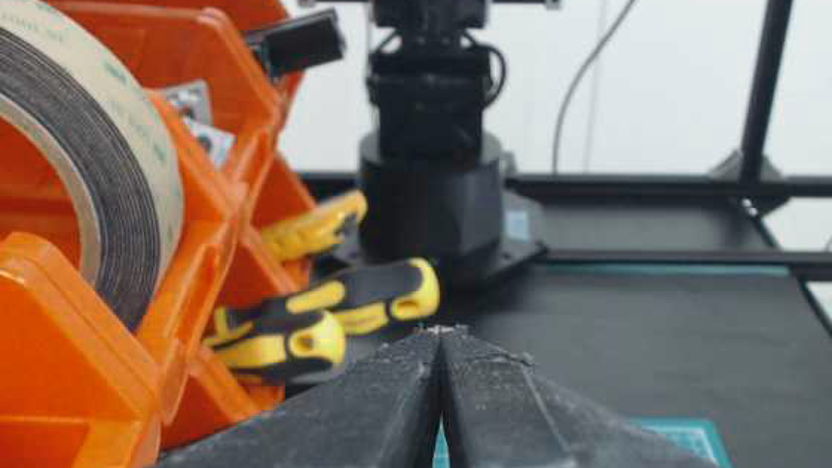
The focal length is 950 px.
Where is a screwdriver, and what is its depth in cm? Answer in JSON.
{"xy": [372, 296], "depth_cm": 39.6}
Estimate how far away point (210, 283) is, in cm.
27.6
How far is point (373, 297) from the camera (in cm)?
39.6
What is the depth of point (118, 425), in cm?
20.6
